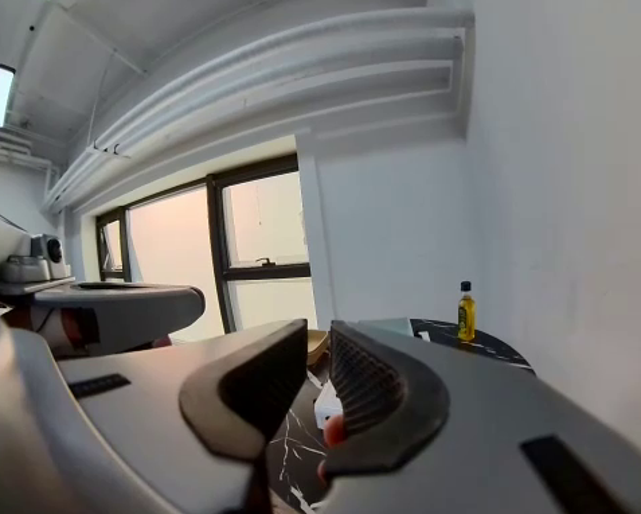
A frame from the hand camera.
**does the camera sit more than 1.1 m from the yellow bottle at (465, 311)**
Nope.

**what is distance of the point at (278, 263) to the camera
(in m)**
About 1.655 m.

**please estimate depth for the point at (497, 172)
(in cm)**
About 73.7 cm.

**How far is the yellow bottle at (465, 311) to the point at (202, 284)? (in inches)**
About 82.3 in.

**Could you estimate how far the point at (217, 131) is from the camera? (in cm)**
About 129.0 cm.

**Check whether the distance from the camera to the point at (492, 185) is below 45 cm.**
Nope.

